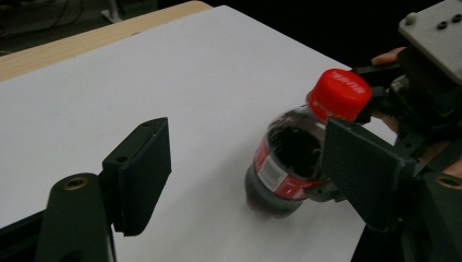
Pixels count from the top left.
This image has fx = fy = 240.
1. Let's figure out how wide the red cap is. A rough figure will do.
3 cm.
2. camera to the small cola bottle distance pls
A rough figure will do.
17 cm.
